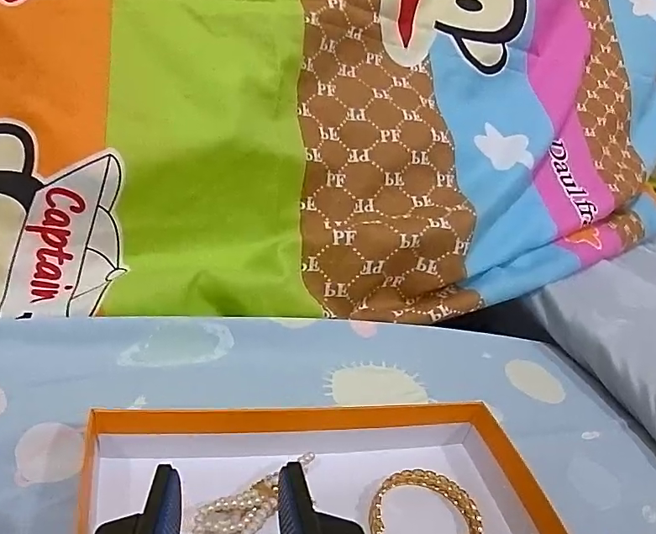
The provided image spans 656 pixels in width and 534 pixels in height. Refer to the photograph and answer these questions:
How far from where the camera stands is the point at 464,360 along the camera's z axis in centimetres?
36.6

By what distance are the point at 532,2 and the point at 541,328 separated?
0.357m

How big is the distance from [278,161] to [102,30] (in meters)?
0.163

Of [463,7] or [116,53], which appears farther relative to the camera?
[463,7]

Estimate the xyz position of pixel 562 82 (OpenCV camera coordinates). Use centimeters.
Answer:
(28.4, -22.2, 54.4)

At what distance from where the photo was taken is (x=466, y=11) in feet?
1.562

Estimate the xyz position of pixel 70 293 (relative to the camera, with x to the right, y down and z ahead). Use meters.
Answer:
(-0.168, 0.014, 0.309)

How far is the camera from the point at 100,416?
0.671 ft

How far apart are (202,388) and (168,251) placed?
0.384ft

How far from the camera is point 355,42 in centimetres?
42.3

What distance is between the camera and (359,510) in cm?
22.4

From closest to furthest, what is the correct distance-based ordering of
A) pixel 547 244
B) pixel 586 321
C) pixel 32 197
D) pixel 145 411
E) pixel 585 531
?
pixel 145 411 → pixel 585 531 → pixel 32 197 → pixel 586 321 → pixel 547 244

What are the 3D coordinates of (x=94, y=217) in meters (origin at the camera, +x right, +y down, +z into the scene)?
(-0.156, -0.037, 0.326)

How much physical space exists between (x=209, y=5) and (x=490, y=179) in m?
0.277

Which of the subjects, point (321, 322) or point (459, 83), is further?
point (459, 83)

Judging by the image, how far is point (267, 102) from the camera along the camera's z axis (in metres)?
0.374

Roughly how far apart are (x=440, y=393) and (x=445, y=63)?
0.318 m

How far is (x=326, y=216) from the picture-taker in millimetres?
398

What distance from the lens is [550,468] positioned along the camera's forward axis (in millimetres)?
280

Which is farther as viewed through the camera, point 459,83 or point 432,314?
point 459,83

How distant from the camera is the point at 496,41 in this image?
0.489 meters

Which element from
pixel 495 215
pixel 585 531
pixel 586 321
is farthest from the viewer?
pixel 495 215

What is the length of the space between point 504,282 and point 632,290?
0.172 metres
